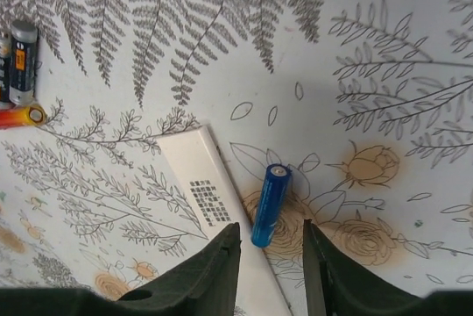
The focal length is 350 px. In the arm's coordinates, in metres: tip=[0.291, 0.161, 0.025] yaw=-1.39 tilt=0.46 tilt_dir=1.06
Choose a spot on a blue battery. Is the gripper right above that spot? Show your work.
Blue battery: pixel (277, 178)
Going straight down, the gripper lands at: (275, 223)
Error right in the image: about 0.001 m
Error up in the image: about 0.023 m
Image right, in the arm's axes = (cos(yaw), sin(yaw)) = (cos(-1.39), sin(-1.39)) = (0.180, -0.984)
Image up, in the arm's axes = (-sin(yaw), cos(yaw)) = (0.984, 0.180)
Move = error right * image right + error up * image up = 0.001 * (0.180, -0.984) + 0.023 * (0.984, 0.180) = (0.023, 0.003) m
Target = tip + move = (0.291, 0.161) + (0.023, 0.003) = (0.314, 0.164) m
Distance to move = sqrt(0.023^2 + 0.003^2) = 0.023 m
Lined up (within 0.02 m)? 0.023 >= 0.02, so no
